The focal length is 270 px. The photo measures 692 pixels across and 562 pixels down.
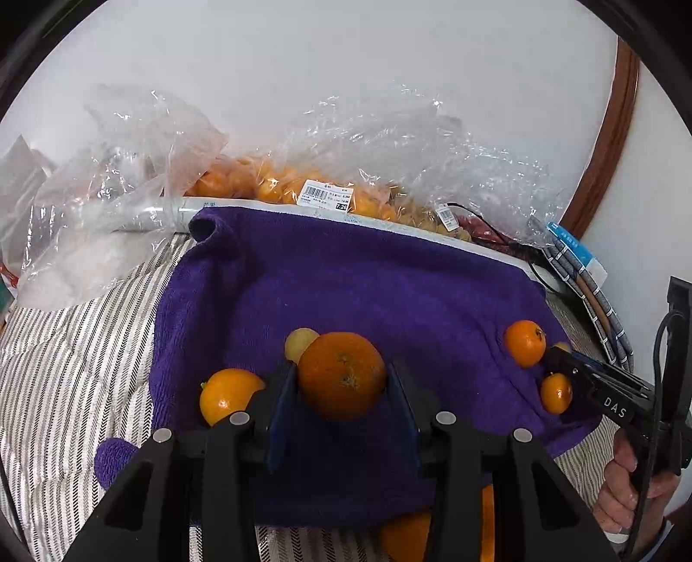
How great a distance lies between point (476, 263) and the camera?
259mm

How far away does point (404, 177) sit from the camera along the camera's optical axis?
32.6cm

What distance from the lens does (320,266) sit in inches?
8.71

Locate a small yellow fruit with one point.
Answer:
(299,343)

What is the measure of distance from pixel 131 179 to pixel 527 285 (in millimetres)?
410

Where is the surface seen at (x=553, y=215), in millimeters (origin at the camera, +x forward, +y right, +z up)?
(426, 468, 188)

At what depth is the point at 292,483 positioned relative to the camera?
0.105 metres

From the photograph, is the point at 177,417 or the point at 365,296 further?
the point at 365,296

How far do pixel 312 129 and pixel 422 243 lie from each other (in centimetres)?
21.3

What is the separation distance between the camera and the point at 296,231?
212mm

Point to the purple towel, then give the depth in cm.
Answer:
(346,281), 21.9 cm

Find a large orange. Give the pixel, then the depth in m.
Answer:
(342, 375), 0.104 m

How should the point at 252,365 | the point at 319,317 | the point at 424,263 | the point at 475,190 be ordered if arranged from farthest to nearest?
the point at 475,190 → the point at 424,263 → the point at 319,317 → the point at 252,365

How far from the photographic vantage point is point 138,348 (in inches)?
5.23

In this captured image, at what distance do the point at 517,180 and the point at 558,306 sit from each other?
0.221 metres

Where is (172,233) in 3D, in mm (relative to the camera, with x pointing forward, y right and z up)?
(215, -165, 65)

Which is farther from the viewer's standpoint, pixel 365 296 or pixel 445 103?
pixel 445 103

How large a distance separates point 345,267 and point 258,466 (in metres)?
0.184

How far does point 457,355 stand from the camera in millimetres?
192

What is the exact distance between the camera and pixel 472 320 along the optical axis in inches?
8.89
